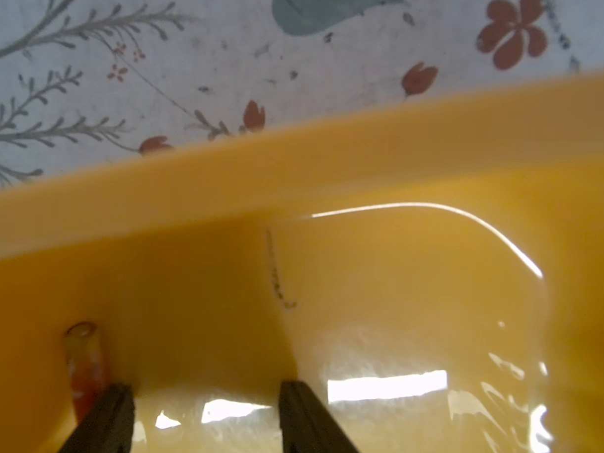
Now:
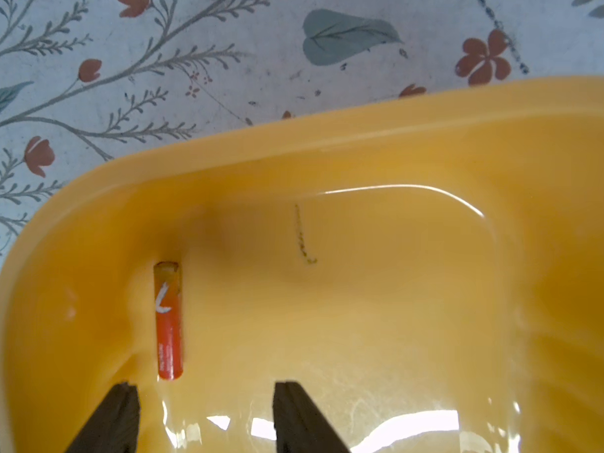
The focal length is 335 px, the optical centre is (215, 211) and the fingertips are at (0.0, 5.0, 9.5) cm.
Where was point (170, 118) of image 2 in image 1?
[88, 111]
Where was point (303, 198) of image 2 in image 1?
[278, 223]
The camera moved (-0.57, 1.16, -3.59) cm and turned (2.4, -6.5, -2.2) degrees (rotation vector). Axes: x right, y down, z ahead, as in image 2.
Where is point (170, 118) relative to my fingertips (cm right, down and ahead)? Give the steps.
In image 1: (88, 111)
Lens distortion: small
Corrected for the turn = (88, 111) rotated by (-2.4, 6.5, 2.2) degrees = (134, 125)
Parallax in x = 134 - 170 = -36 px
Pixels from centre = 134 - 215 = -81 px
Depth = (focal length * move right - pixels from centre * move ahead) / parallax = (335 * (-0.57) - (-81) * (-3.59)) / (-36) = (-190.95 - 290.79) / (-36) = -481.74 / (-36) = 13.4 cm
Right of the camera ~ -1.8 cm
Down from the camera ~ -3.5 cm
From the fingertips = (right, down, depth) - fingertips = (-1.8, -3.5, 13.4) - (0.0, 5.0, 9.5) = (-1.8, -8.5, 3.9) cm
Would closing now pinch that exact spot? no
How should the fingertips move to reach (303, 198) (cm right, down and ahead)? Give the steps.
In image 1: (278, 223)
Lens distortion: small
Corrected for the turn = (278, 223) rotated by (-2.4, 6.5, 2.2) degrees = (318, 241)
Parallax in y = 241 - 198 = 43 px
Pixels from centre = 241 - 211 = 30 px
Depth = (focal length * move down - pixels from centre * move ahead) / parallax = (335 * 1.16 - 30 * (-3.59)) / 43 = (388.6 - (-107.7)) / 43 = 496.3 / 43 = 11.5 cm
Right of the camera = (x - centre x) * depth / focal length = (303 - 215) * 11.5 / 335 = 3.0 cm
Down from the camera = (y - centre y) * depth / focal length = (198 - 211) * 11.5 / 335 = -0.4 cm
From the fingertips = (right, down, depth) - fingertips = (3.0, -0.4, 11.5) - (0.0, 5.0, 9.5) = (3.0, -5.4, 2.0) cm
Would closing now pinch that exact spot? no
